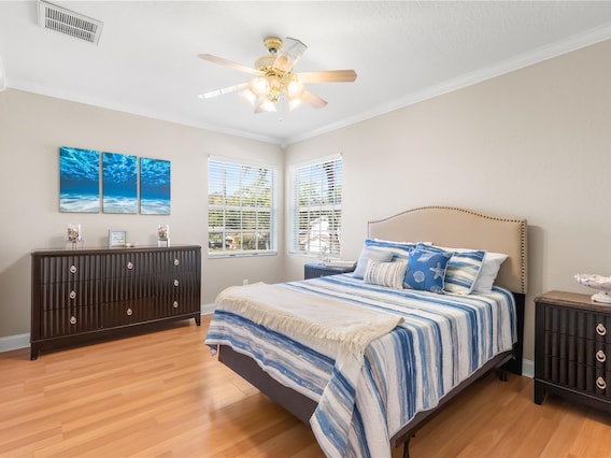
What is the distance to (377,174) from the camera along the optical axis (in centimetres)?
394

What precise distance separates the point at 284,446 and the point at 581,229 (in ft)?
8.50

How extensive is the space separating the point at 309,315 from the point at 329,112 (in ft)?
9.65

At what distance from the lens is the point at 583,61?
243cm

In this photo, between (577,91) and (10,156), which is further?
(10,156)

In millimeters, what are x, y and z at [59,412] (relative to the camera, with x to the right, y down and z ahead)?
(-1593, 1190, 2143)

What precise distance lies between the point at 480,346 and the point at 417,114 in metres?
2.45

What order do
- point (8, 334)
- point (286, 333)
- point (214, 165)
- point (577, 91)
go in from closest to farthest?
point (286, 333), point (577, 91), point (8, 334), point (214, 165)

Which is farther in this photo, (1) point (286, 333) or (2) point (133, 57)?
(2) point (133, 57)

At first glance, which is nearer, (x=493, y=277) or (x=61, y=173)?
(x=493, y=277)

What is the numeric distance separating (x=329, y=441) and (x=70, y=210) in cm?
357

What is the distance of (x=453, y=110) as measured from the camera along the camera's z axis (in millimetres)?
3204

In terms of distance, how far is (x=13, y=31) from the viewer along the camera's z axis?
2422 millimetres

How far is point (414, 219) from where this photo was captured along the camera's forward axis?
3.40 m

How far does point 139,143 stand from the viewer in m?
3.98

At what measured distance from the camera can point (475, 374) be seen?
2.11m

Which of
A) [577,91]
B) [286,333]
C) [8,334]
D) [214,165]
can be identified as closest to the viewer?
[286,333]

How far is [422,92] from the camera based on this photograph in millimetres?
3403

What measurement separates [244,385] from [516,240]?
2.47 metres

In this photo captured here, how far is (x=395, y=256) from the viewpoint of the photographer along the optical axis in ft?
10.1

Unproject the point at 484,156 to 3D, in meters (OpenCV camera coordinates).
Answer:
(1.66, -0.67, 2.99)

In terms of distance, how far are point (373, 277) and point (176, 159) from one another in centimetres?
300

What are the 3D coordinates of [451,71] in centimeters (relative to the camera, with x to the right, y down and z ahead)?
(134, -144, 296)
